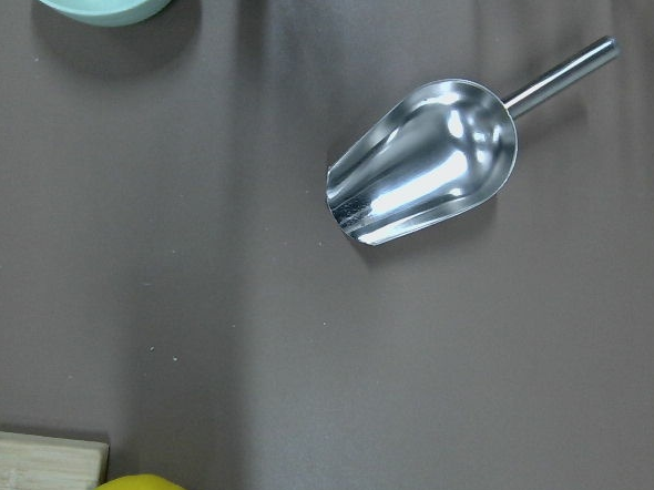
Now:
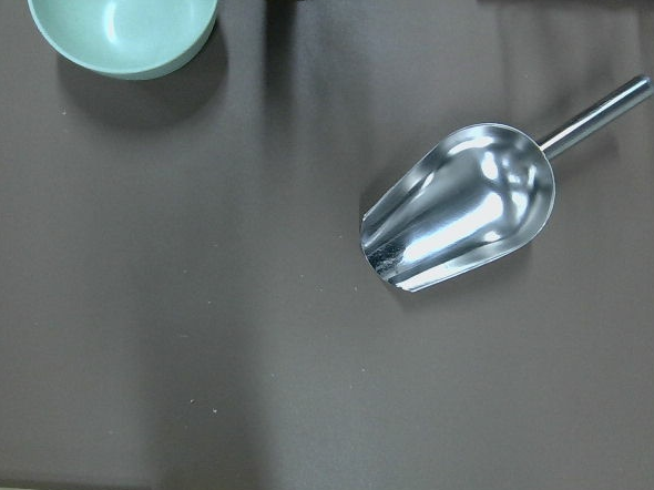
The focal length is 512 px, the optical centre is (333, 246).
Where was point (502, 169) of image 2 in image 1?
[468, 126]
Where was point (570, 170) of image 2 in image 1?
[538, 134]
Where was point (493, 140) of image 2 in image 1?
[460, 97]
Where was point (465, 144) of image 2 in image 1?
[431, 100]
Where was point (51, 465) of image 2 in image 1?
[9, 406]
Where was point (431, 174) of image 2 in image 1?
[397, 129]
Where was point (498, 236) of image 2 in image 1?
[461, 193]
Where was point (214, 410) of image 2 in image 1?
[174, 358]
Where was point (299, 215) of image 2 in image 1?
[266, 168]
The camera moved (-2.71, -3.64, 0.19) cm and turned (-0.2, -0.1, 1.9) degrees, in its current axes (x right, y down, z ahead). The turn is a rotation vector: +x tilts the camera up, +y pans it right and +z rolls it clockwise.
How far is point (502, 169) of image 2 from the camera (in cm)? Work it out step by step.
In image 1: (468, 126)
Lens distortion: small
With the camera's turn undone = (468, 126) rotated by (0.2, 0.1, -1.9) degrees = (465, 120)
Parallax in y = 120 − 169 = -49 px
Pixels from centre = 120 − 246 = -126 px
Depth = (focal length × move down − pixels from centre × move ahead) ÷ parallax = (512 × (-3.64) − (-126) × 0.19) ÷ (-49) = (-1863.68 − (-23.94)) ÷ (-49) = -1839.74 ÷ (-49) = 37.5 cm
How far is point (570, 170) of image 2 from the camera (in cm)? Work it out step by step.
In image 1: (538, 134)
Lens distortion: small
With the camera's turn undone = (538, 134) rotated by (0.2, 0.1, -1.9) degrees = (535, 125)
Parallax in y = 125 − 170 = -45 px
Pixels from centre = 125 − 246 = -121 px
Depth = (focal length × move down − pixels from centre × move ahead) ÷ parallax = (512 × (-3.64) − (-121) × 0.19) ÷ (-45) = (-1863.68 − (-22.99)) ÷ (-45) = -1840.69 ÷ (-45) = 40.9 cm
